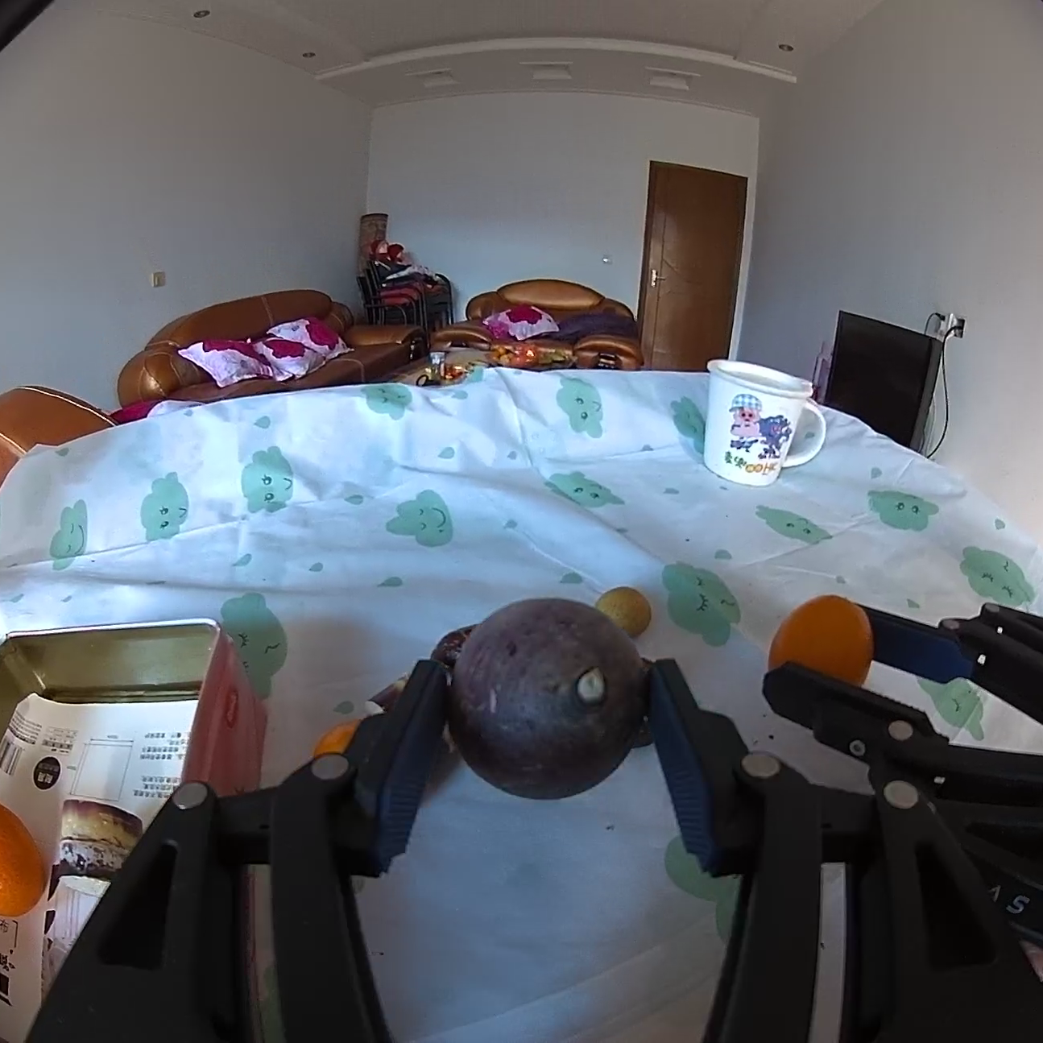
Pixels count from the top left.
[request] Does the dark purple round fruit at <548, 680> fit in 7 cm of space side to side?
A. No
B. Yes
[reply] B
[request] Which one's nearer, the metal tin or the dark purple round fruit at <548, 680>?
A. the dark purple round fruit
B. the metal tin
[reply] A
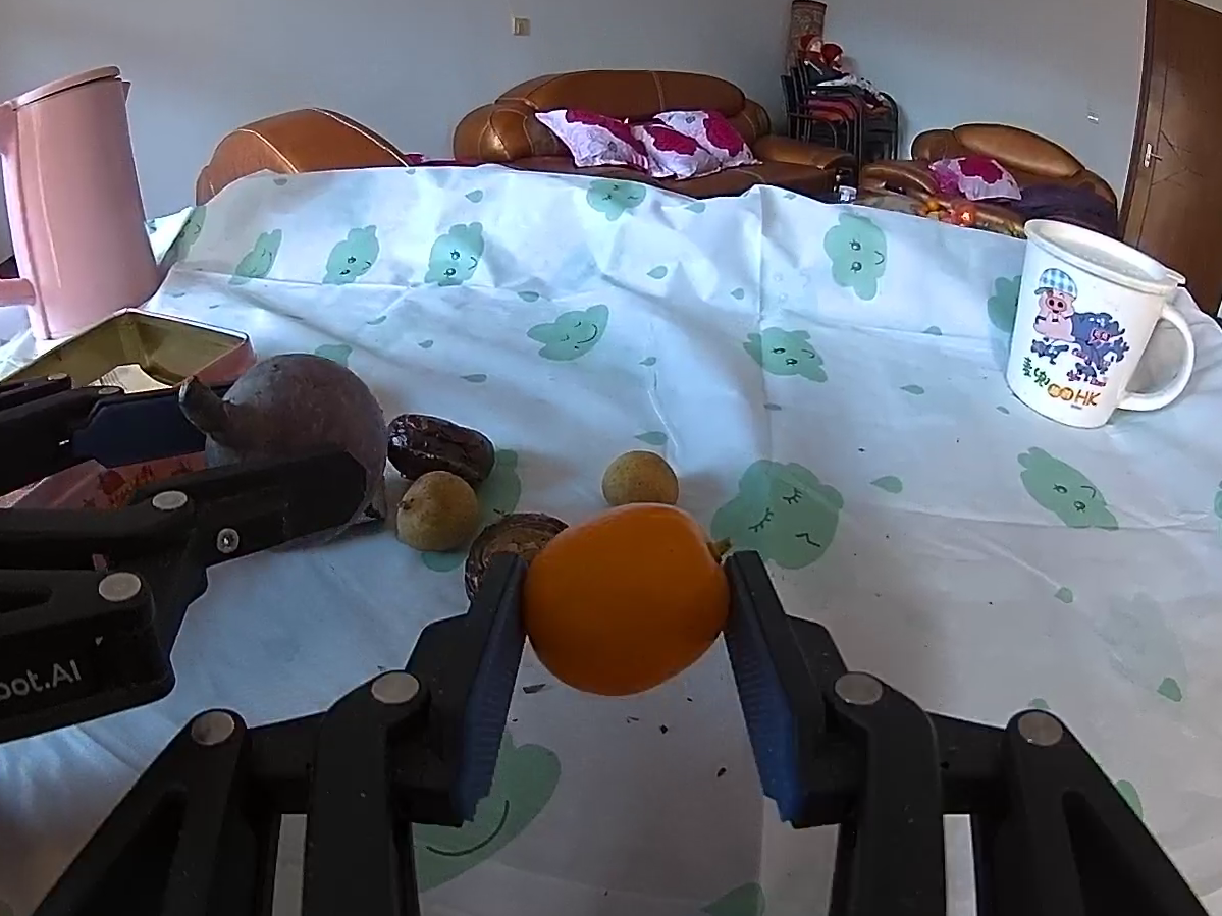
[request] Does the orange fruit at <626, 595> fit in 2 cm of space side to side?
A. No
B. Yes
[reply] A
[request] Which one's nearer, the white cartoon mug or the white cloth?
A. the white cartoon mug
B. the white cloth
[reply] A
